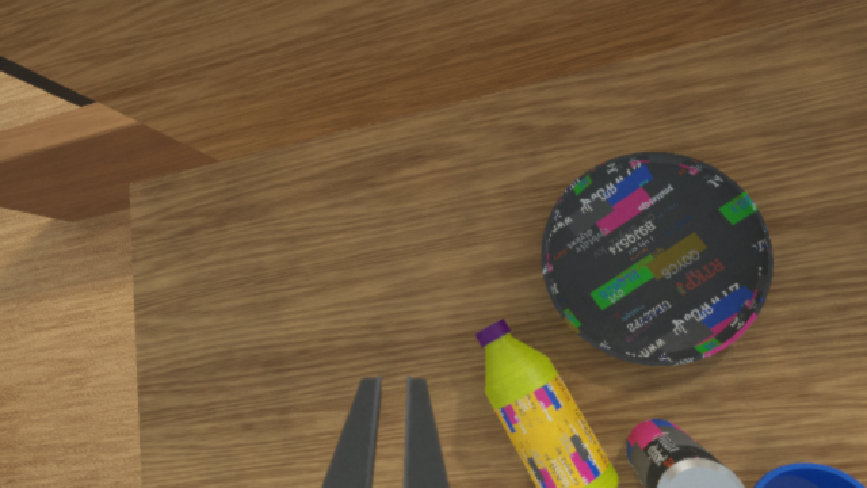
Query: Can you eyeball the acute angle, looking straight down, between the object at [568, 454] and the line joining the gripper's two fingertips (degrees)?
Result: 60 degrees.
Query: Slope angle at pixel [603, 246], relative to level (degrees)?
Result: 0 degrees.
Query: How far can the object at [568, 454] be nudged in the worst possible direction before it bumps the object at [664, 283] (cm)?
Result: 3.2 cm.
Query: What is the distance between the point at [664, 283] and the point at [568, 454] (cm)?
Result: 17.3 cm.
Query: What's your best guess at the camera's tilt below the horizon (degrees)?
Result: 74 degrees.
